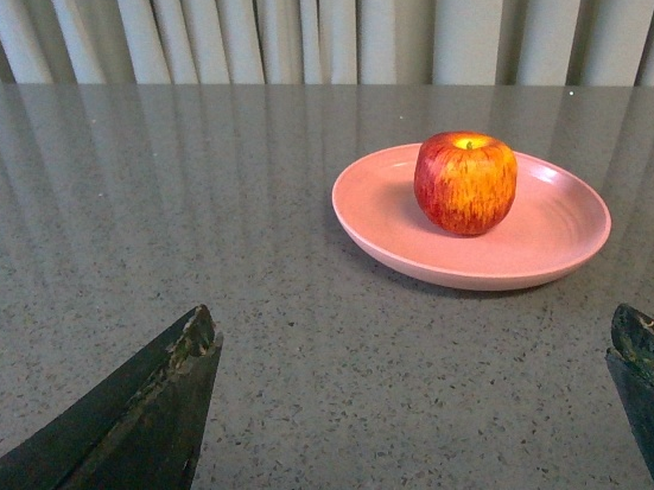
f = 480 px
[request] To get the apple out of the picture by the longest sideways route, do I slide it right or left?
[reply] left
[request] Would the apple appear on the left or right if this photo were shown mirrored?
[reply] left
